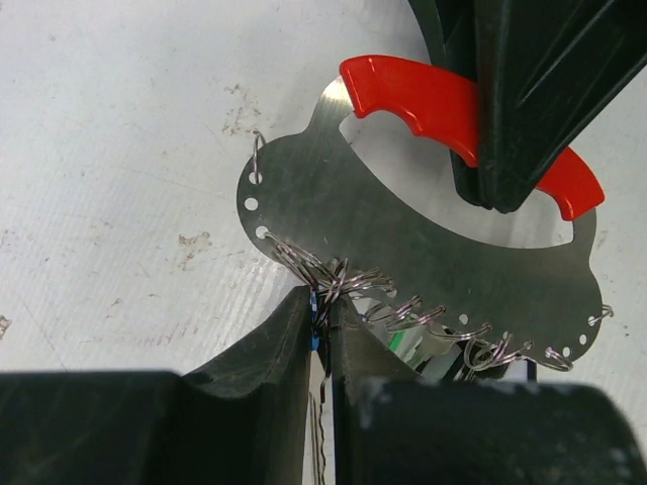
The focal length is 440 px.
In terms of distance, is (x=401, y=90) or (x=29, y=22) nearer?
(x=401, y=90)

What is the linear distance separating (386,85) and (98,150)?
150 mm

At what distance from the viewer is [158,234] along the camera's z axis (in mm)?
216

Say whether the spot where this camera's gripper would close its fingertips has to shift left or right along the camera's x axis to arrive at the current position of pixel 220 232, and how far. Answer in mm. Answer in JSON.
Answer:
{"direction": "left", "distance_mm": 50}

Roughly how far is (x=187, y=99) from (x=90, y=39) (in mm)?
58

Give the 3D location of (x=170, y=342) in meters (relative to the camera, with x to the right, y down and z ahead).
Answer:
(-0.073, 0.048, 0.211)

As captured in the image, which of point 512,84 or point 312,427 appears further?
point 312,427

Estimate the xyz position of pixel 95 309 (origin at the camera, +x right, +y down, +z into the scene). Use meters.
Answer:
(-0.109, 0.032, 0.212)

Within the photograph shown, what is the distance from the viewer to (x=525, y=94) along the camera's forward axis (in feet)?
0.48

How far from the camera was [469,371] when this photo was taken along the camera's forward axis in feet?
0.56

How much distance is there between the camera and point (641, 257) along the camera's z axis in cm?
22.0

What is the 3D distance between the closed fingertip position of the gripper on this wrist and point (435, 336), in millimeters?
48

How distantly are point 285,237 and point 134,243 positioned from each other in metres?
0.11

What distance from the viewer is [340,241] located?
14.8 cm

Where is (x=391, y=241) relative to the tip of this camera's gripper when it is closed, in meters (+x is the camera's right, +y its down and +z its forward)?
(0.024, -0.019, 0.001)

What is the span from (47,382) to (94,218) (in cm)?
20.4

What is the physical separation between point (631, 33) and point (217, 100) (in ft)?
0.57

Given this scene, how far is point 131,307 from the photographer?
0.21 meters

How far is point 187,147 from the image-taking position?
0.22 meters

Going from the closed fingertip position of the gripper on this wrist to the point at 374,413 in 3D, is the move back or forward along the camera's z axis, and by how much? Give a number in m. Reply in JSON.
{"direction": "back", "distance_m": 0.115}

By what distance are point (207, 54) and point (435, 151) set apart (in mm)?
126

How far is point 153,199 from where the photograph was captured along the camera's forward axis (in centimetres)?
21.7

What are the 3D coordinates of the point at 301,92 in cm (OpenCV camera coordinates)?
(-1.1, -7.6, 22.4)

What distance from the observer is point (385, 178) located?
221 mm

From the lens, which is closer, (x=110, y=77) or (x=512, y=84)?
(x=512, y=84)
